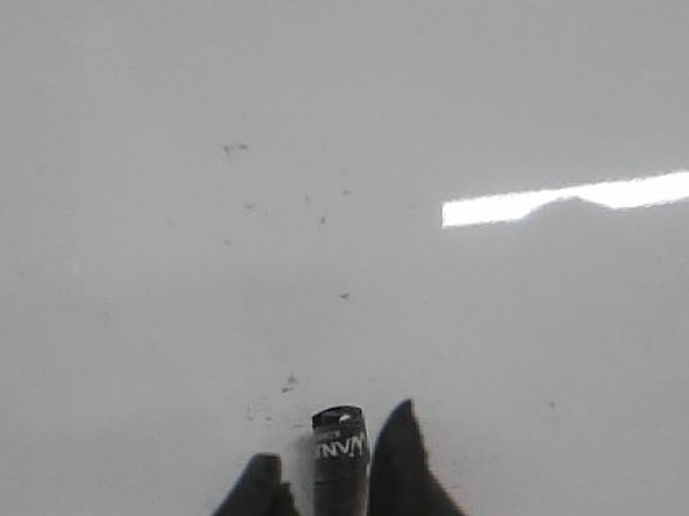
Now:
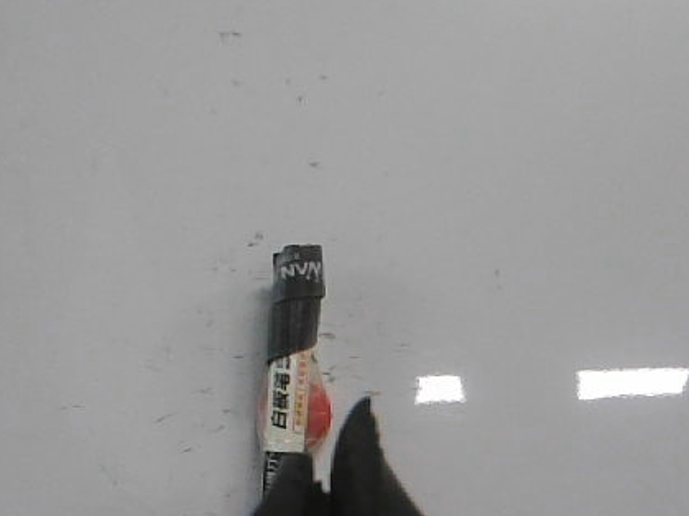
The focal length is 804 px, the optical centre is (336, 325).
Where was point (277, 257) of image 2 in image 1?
[315, 423]
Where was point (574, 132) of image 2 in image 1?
[640, 237]
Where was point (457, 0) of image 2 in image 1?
[499, 84]
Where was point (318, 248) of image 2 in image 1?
[358, 414]
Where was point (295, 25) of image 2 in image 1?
[309, 131]
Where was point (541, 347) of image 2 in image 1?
[606, 481]
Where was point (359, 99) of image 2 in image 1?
[390, 216]
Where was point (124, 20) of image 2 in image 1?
[112, 140]
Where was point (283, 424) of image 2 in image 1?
out of view
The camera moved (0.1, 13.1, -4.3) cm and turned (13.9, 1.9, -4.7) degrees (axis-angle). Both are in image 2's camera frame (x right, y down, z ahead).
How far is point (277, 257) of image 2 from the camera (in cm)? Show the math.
In image 1: (315, 423)
Lens distortion: small
With the camera's turn undone = (315, 423) rotated by (-13.9, -1.9, 4.7) degrees = (269, 628)
Disparity in y = 628 - 257 = 371 px
Pixels from centre = 628 - 325 = 303 px
Depth = (focal length * move down - pixels from centre * move ahead) / disparity = (804 * 13.1 - 303 * (-4.3)) / 371 = (10532.4 - (-1302.9)) / 371 = 11835.3 / 371 = 31.9 cm
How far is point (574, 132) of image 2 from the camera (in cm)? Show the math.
In image 1: (640, 237)
Lens distortion: small
With the camera's turn undone = (640, 237) rotated by (-13.9, -1.9, 4.7) degrees = (610, 457)
Disparity in y = 457 - 132 = 325 px
Pixels from centre = 457 - 325 = 132 px
Depth = (focal length * move down - pixels from centre * move ahead) / disparity = (804 * 13.1 - 132 * (-4.3)) / 325 = (10532.4 - (-567.6)) / 325 = 11100 / 325 = 34.2 cm
